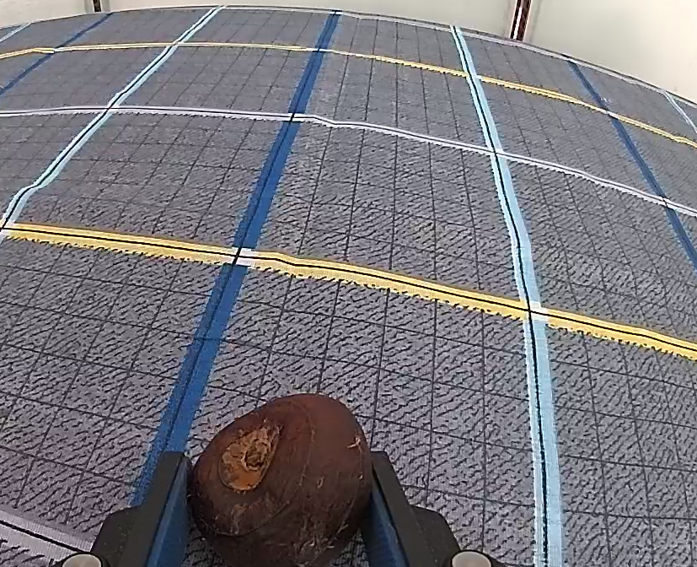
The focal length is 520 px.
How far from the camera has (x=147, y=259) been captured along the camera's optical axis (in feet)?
0.564

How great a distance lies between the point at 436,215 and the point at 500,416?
3.58 inches

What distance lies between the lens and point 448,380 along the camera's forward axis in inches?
5.85

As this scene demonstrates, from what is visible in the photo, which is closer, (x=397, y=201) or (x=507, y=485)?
(x=507, y=485)

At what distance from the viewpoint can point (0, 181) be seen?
20.2cm

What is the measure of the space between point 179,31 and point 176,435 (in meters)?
0.340

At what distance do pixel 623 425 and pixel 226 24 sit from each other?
0.381 metres

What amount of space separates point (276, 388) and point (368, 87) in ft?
0.691

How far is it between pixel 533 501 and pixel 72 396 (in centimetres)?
13.2

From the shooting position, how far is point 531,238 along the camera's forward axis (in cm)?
20.2

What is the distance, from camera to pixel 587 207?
22.6cm

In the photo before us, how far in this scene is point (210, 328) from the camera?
0.500 ft

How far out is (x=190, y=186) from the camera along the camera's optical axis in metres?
0.204

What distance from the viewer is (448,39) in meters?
0.384

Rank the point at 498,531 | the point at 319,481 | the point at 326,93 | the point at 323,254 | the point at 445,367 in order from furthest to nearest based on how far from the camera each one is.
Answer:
the point at 326,93 > the point at 323,254 > the point at 445,367 > the point at 498,531 > the point at 319,481

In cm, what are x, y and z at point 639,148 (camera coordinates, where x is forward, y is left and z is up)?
(28.9, -18.9, 8.9)

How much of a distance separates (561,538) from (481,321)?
74mm

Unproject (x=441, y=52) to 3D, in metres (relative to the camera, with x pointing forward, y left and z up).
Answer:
(0.354, -0.073, 0.171)

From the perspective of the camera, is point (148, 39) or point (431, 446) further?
point (148, 39)

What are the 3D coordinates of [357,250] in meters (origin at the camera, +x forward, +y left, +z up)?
(0.185, -0.003, 0.012)

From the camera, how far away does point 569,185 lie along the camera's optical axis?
238 millimetres

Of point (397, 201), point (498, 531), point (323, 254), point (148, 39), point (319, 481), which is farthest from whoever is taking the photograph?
point (148, 39)

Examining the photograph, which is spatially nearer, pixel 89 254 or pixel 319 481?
pixel 319 481
